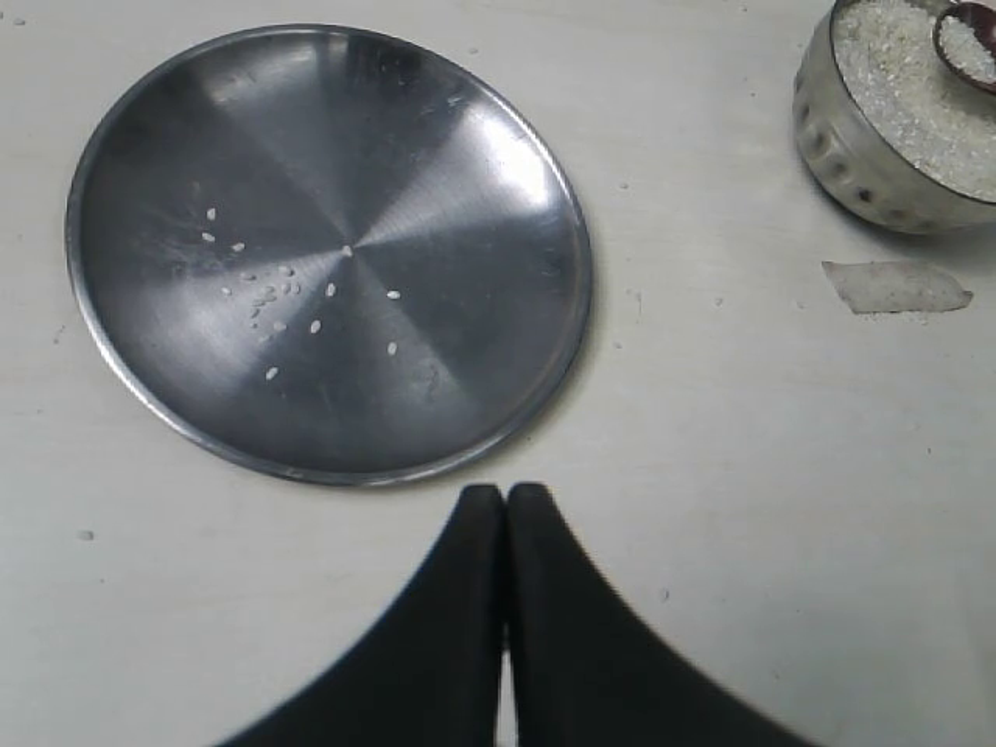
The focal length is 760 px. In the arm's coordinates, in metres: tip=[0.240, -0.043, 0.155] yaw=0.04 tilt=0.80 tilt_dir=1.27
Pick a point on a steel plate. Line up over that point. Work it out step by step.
Steel plate: pixel (330, 249)
Where the gripper would land: (345, 601)
Gap right in the image ≈ -0.016 m
Gap up in the image ≈ 0.133 m
Image right, in the arm's axes = (cos(yaw), sin(yaw)) = (cos(0.04), sin(0.04)) = (0.999, 0.040)
Image up, in the arm's axes = (-sin(yaw), cos(yaw)) = (-0.040, 0.999)
Move = gap right * image right + gap up * image up = -0.016 * (0.999, 0.040) + 0.133 * (-0.040, 0.999) = (-0.021, 0.132) m
New position = tip + move = (0.240, -0.043) + (-0.021, 0.132) = (0.219, 0.089) m
Distance to move = sqrt((-0.021)^2 + 0.132^2) = 0.134 m
Lined up to begin with (within 0.02 m)? 0.134 >= 0.02, so no
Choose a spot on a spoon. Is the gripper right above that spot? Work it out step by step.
Spoon: pixel (976, 63)
Where the gripper would land: (345, 601)
Gap right in the image ≈ 0.298 m
Gap up in the image ≈ 0.268 m
Image right, in the arm's axes = (cos(yaw), sin(yaw)) = (cos(0.04), sin(0.04)) = (0.999, 0.040)
Image up, in the arm's axes = (-sin(yaw), cos(yaw)) = (-0.040, 0.999)
Move = gap right * image right + gap up * image up = 0.298 * (0.999, 0.040) + 0.268 * (-0.040, 0.999) = (0.287, 0.280) m
New position = tip + move = (0.240, -0.043) + (0.287, 0.280) = (0.527, 0.237) m
Distance to move = sqrt(0.287^2 + 0.280^2) = 0.401 m
Lined up (within 0.02 m)? 0.401 >= 0.02, so no
